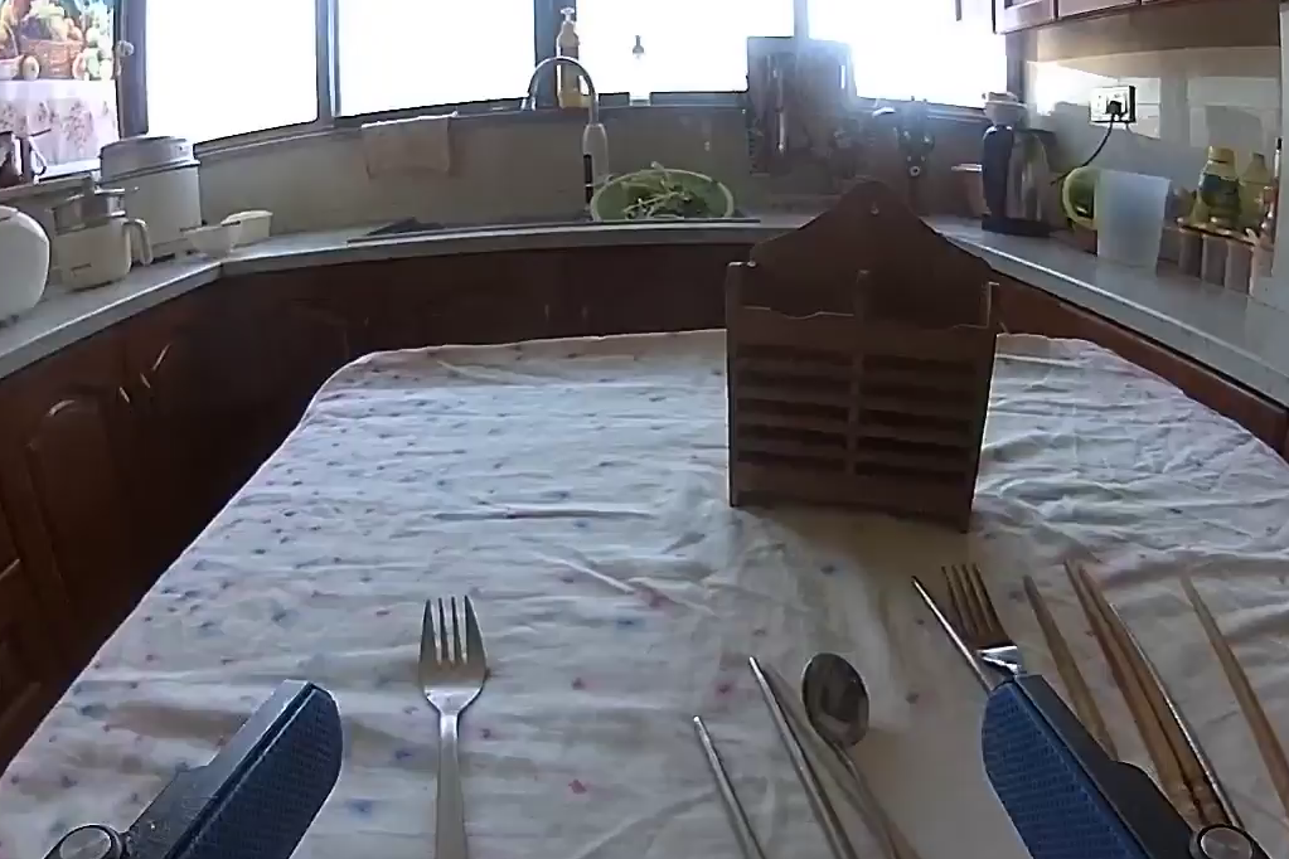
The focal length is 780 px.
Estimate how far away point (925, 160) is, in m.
1.669
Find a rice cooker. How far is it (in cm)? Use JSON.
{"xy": [159, 169], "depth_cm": 144.8}
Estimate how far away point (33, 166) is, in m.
1.284
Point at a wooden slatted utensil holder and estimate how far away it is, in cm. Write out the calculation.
Position in the image: (858, 316)
Opposite edges: (727, 336), (993, 363)
Size in pixels = √((993 − 727)² + (363 − 336)²) = 267 px
Real size ≈ 14.4 cm
Distance = focal length × real size / size in pixels = 780 × 14.4 / 267 = 42.1 cm
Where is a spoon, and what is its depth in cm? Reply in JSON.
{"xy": [837, 698], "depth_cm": 26.6}
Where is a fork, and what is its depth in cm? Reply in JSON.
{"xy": [452, 646], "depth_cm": 31.9}
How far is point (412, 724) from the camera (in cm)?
27.7
